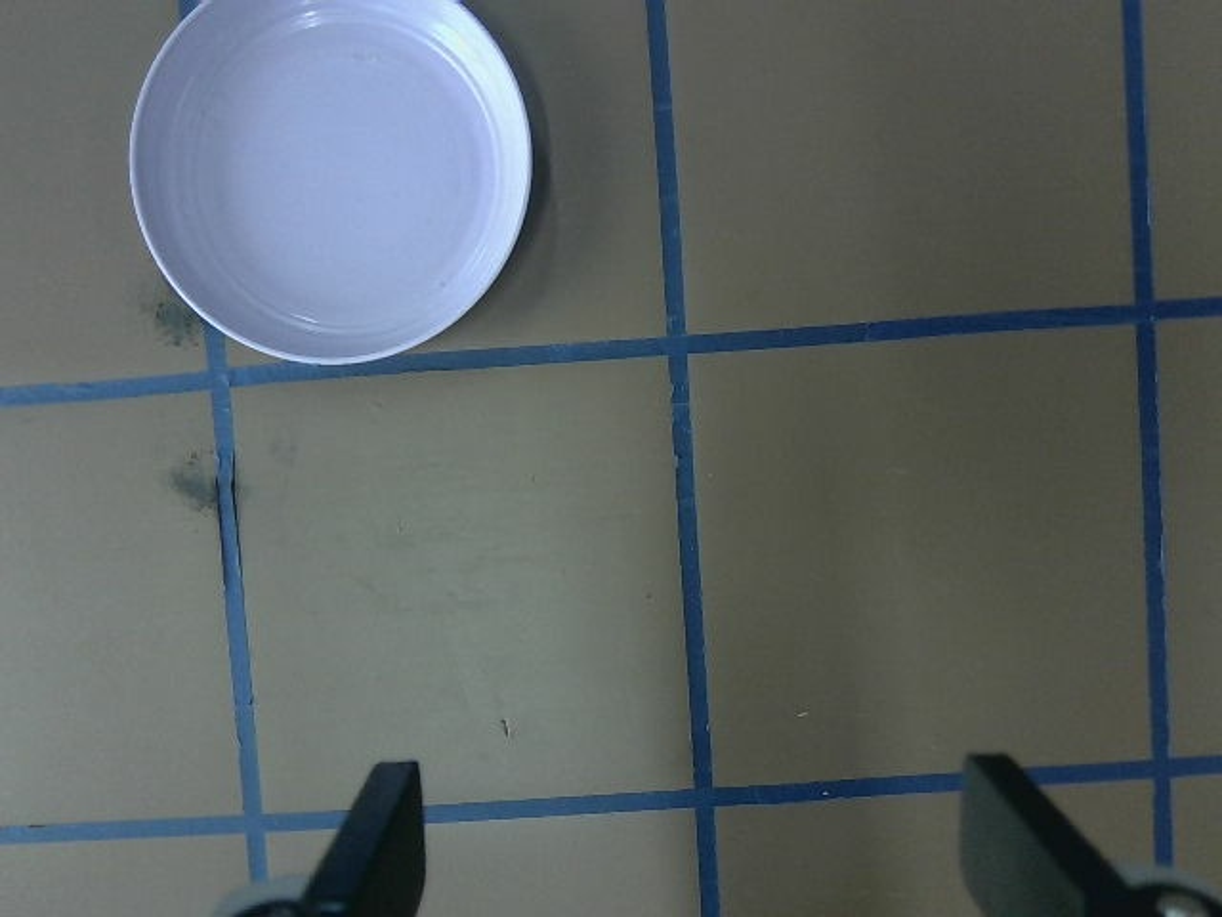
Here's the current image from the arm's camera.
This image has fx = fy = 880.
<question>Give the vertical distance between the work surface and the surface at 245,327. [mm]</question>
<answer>22 mm</answer>
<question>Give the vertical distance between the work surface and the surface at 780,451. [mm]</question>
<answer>0 mm</answer>
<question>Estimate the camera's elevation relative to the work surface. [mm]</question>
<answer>461 mm</answer>
